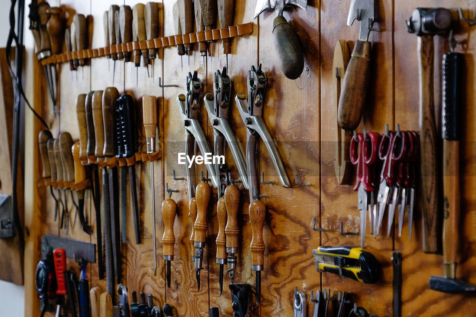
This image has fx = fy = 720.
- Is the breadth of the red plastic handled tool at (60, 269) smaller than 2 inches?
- Yes
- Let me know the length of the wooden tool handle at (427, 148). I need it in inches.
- 12.3 inches
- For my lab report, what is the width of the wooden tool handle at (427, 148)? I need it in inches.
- 0.9 inches
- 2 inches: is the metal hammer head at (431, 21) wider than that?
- No
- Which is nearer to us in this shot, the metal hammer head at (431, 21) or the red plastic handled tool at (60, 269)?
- The metal hammer head
